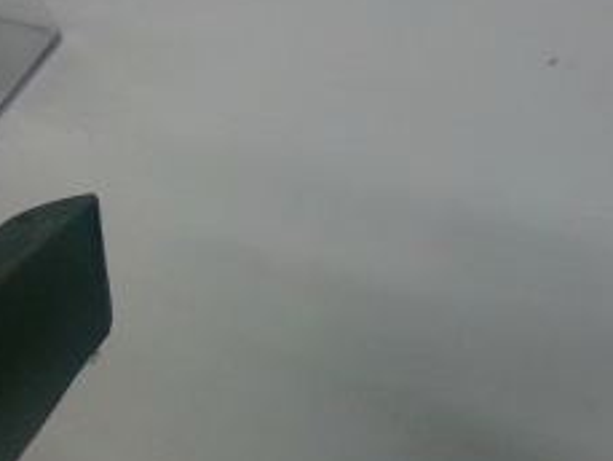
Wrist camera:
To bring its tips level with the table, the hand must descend 5.3cm.
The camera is 15.1cm above the table.
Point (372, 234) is 0.0cm above the table.
